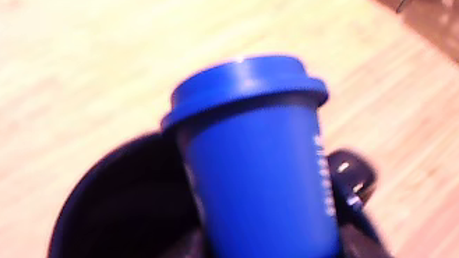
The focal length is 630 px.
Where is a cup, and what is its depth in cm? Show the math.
Pixel: (243, 122)
Opposite edges: (194, 193), (325, 158)
Size in pixels = √((325 − 194)² + (193 − 158)²) = 136 px
Actual size ≈ 2.7 cm
Distance from the camera = focal length × actual size ÷ size in pixels = 630 × 2.7 ÷ 136 = 12.5 cm
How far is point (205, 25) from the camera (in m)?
0.336
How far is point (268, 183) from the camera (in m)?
0.116
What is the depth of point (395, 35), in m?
0.372
